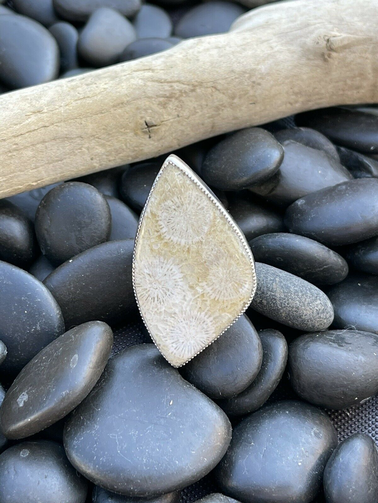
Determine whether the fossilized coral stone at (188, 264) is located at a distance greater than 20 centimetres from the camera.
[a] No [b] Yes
a
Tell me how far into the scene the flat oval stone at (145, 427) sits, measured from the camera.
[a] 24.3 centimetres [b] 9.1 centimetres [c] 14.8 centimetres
c
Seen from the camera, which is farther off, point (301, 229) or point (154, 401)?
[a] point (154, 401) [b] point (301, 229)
b
